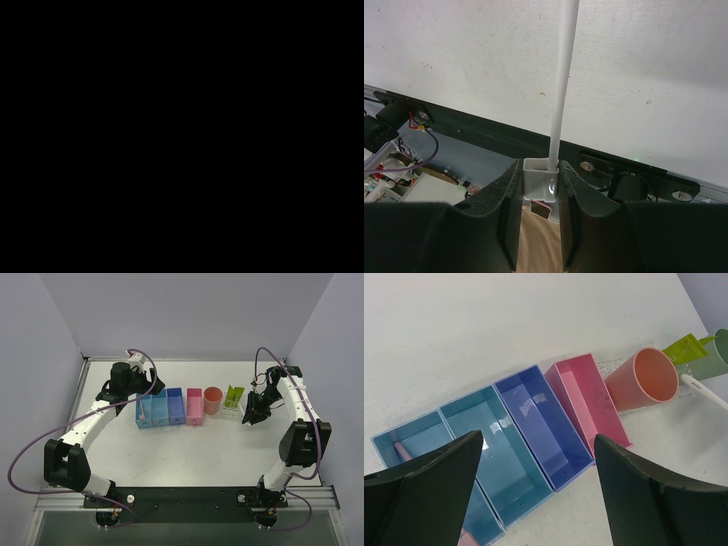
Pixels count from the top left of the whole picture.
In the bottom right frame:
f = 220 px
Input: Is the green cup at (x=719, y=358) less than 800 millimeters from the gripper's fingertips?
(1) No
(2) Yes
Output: 2
